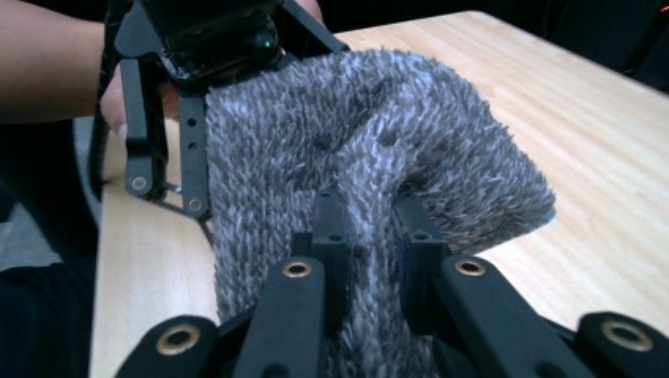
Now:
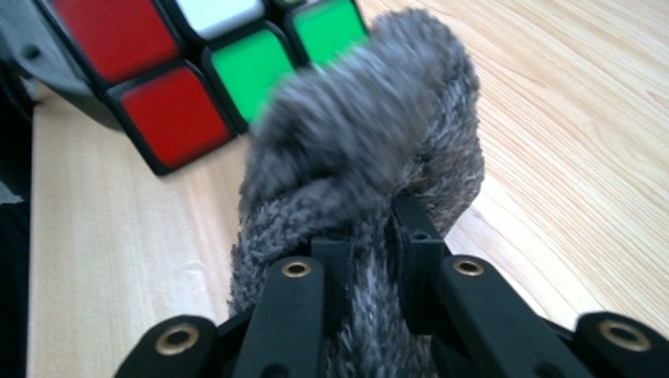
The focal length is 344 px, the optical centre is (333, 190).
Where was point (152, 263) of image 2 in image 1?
hidden
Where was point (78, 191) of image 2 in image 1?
[136, 261]
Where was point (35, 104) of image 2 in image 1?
[104, 183]
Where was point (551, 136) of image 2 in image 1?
[551, 229]
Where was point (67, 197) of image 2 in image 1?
[126, 266]
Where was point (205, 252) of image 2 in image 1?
hidden
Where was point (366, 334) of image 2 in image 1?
moved
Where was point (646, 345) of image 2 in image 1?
on the gripper
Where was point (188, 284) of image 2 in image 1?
hidden
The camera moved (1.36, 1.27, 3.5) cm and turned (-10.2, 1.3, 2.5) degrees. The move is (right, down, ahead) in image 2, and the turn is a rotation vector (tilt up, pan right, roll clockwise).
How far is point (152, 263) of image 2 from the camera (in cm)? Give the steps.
Same point in image 1: hidden, so can't triangulate
Depth: about 18.4 cm
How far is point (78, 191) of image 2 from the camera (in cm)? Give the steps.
Same point in image 1: (136, 261)
Lens distortion: small
Without the rotation = (136, 261) rotated by (10.2, -1.3, -2.5) degrees = (132, 208)
Shift in x = 132 - 78 = 54 px
Pixels from centre = 132 - 333 = -201 px
Depth = (focal length * move right - pixels from centre * move ahead) / shift = (344 * 1.36 - (-201) * 3.5) / 54 = (467.84 - (-703.5)) / 54 = 1171.34 / 54 = 21.7 cm
